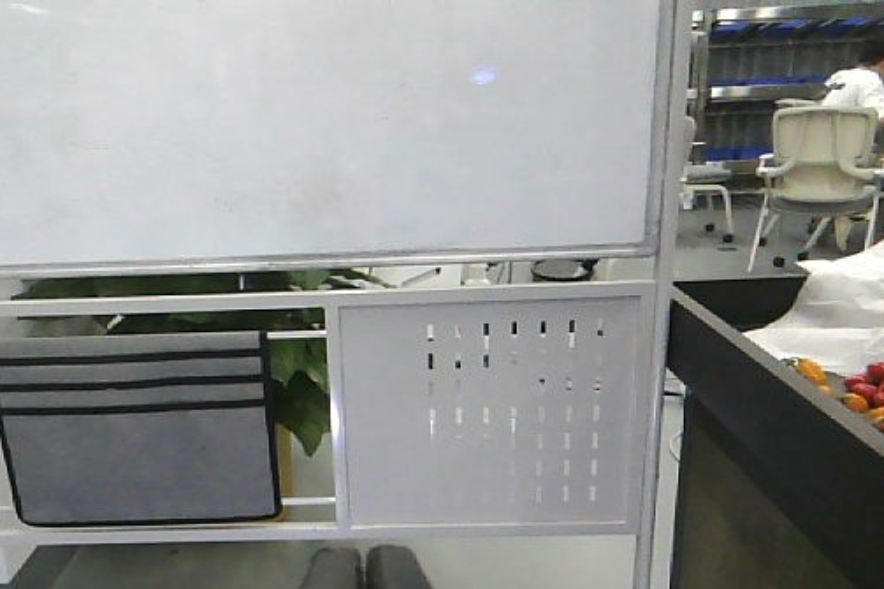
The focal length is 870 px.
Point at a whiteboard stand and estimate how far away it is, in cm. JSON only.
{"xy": [519, 403], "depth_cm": 122.9}
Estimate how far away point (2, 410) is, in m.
1.247
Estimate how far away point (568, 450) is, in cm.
121.8
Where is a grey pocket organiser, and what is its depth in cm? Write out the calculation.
Position in the image: (143, 429)
Edge pixels: (1, 433), (273, 426)
Span in pixels = √((273 − 1)² + (433 − 426)²) = 272 px
Real span ≈ 39.4 cm
Distance = focal length × real span ÷ span in pixels = 870 × 39.4 ÷ 272 = 126.0 cm
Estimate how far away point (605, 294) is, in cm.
115.8
